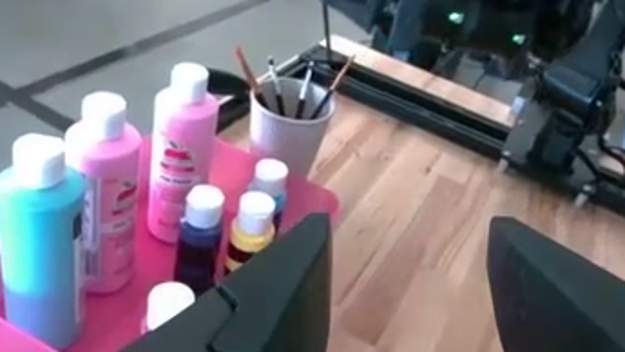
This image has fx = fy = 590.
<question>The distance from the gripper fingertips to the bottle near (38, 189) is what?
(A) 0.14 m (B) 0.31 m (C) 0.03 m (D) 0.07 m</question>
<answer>(B)</answer>
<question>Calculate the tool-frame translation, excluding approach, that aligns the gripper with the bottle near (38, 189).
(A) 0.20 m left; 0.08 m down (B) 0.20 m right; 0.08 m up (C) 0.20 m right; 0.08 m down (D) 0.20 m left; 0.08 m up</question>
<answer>(A)</answer>
